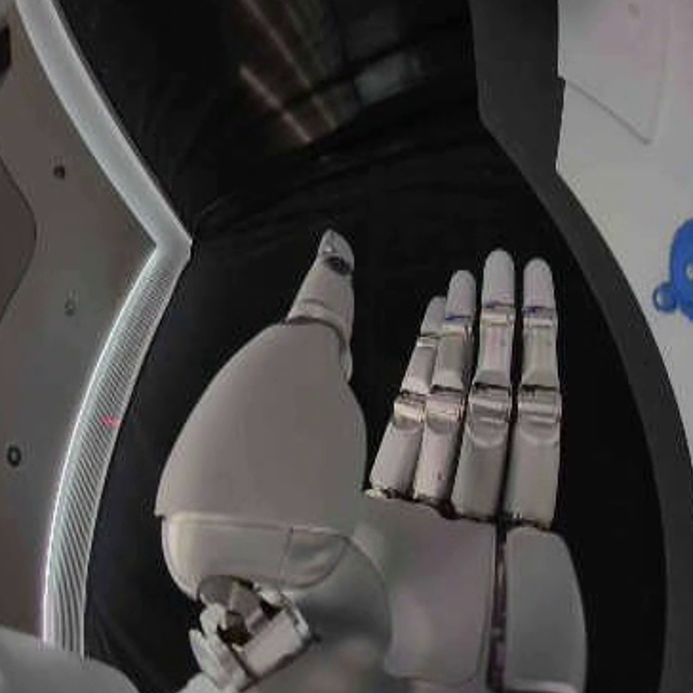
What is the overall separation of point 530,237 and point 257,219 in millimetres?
1251

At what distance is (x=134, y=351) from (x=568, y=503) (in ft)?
5.97

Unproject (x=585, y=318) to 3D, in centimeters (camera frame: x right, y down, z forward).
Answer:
(60.0, -5.7, 48.4)

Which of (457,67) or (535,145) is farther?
(457,67)

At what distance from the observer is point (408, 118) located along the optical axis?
98.2cm

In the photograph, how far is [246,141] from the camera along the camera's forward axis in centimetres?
104.7

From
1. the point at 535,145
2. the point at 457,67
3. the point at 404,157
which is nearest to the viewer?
the point at 535,145

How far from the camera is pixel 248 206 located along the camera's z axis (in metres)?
1.29

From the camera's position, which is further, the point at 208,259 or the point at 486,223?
the point at 208,259

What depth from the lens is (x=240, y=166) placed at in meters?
1.14

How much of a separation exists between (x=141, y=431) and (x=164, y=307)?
61.0 cm

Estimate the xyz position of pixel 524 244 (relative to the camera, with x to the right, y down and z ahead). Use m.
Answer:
(0.584, -0.272, 0.710)

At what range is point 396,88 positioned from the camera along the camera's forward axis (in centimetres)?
88.2

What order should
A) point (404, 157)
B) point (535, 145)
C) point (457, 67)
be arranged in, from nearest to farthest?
1. point (535, 145)
2. point (457, 67)
3. point (404, 157)

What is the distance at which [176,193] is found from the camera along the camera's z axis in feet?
3.92

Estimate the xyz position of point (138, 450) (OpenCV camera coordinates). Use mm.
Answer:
(-978, 384, 957)

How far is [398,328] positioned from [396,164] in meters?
0.72

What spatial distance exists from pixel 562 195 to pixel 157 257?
173.1 cm

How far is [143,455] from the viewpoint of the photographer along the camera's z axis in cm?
92.6

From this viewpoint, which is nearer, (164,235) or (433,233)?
(433,233)

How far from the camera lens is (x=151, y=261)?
4.028 ft

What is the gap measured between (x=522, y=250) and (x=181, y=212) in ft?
5.57

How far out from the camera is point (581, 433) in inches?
15.64
